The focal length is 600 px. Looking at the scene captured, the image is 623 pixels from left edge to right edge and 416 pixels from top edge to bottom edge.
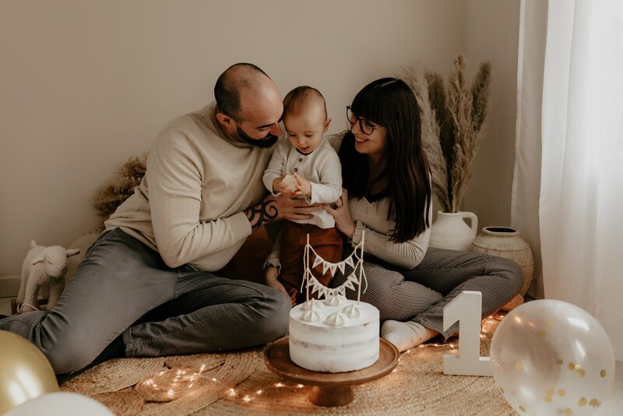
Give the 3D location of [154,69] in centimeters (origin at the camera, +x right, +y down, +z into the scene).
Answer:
(-73, -65, 281)

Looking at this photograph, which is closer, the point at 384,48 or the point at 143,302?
the point at 143,302

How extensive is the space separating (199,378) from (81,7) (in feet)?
6.01

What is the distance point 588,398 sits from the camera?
52.6 inches

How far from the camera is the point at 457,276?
2.28 m

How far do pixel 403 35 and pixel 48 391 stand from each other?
2.38 metres

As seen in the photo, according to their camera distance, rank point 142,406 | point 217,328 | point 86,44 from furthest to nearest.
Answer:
point 86,44 > point 217,328 > point 142,406

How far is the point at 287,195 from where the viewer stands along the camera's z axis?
2078 mm

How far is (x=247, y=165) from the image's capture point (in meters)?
2.11

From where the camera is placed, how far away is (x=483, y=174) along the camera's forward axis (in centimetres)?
305

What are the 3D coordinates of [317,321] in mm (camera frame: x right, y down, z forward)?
(15, 291, 1548)

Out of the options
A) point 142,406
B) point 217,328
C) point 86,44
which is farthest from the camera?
point 86,44

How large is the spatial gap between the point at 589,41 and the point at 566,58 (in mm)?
152

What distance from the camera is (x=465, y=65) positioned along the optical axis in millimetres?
2719

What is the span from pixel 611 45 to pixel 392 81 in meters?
0.72

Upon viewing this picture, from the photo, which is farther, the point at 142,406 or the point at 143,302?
the point at 143,302

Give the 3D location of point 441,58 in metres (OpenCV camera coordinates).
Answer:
(0.67, -0.77, 3.10)

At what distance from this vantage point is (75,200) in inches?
112

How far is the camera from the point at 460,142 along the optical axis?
2734 millimetres

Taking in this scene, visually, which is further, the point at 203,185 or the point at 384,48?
the point at 384,48

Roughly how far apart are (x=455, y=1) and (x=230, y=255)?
182 centimetres

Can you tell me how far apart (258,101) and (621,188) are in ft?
4.04

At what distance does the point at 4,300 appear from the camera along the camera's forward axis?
2.80 m
